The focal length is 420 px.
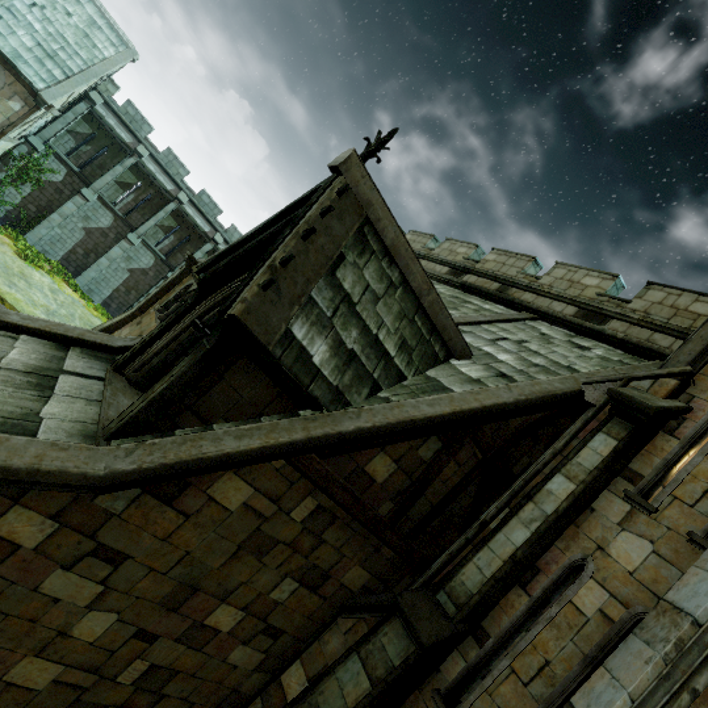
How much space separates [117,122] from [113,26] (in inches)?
204

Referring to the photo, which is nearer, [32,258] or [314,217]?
[314,217]

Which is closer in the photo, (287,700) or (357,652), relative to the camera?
(357,652)

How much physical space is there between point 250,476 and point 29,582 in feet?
9.18

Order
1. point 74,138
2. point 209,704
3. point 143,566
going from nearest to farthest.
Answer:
1. point 143,566
2. point 209,704
3. point 74,138

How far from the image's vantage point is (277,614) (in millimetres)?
7240

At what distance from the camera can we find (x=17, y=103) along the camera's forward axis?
20.8m

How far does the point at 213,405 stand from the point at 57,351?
3554 mm

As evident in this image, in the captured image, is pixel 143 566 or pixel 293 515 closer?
pixel 143 566

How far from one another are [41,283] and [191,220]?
1065 centimetres

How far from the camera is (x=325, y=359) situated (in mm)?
6632

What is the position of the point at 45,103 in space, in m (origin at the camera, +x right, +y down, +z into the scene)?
(-15.87, -12.92, 20.76)

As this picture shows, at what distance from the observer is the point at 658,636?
4131 millimetres

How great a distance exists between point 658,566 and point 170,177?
32505mm

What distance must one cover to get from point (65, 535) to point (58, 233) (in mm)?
29091

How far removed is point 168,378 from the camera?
18.8ft

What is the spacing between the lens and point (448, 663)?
6.82 metres

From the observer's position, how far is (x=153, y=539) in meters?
5.62

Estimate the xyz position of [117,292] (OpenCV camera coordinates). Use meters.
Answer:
(-17.14, -4.53, 29.89)

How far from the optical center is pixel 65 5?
870 inches

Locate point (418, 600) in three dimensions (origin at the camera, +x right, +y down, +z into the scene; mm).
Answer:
(1017, 3929, 6903)

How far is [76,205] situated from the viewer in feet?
87.5

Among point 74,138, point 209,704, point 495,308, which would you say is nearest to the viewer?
point 209,704
